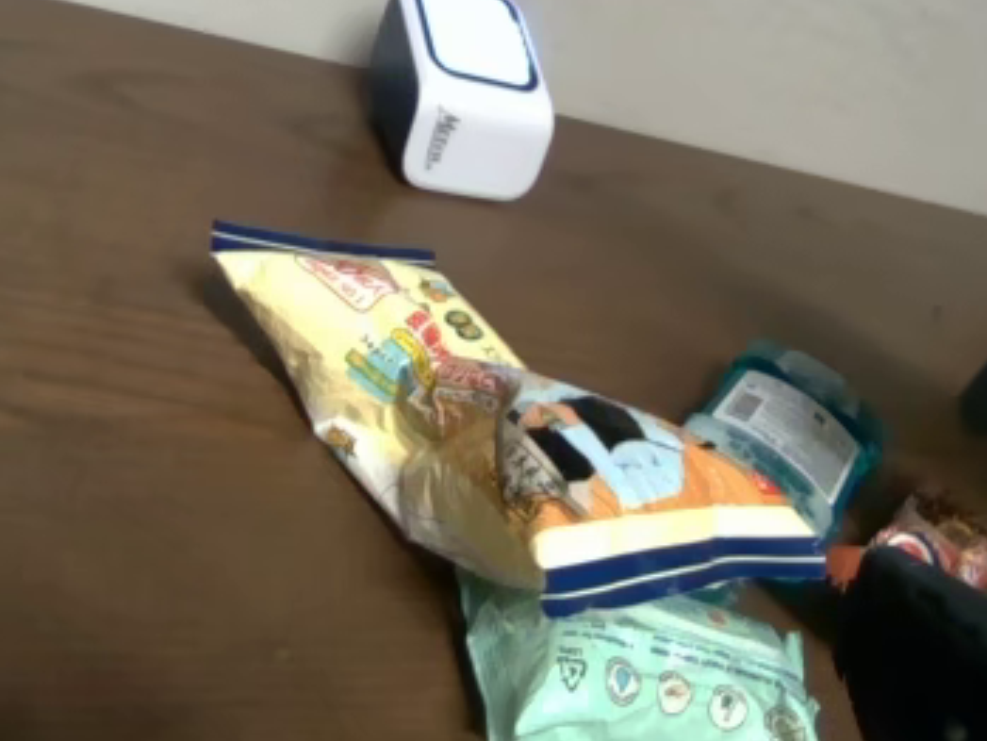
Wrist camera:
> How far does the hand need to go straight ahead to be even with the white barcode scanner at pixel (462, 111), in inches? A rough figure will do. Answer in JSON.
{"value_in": 16}
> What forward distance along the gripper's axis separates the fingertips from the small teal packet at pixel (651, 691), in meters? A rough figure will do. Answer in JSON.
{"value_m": 0.11}
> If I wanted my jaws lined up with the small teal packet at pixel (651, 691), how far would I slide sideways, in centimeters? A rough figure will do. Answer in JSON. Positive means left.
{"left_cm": -7}
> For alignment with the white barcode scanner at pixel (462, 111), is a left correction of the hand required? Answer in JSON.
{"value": false}
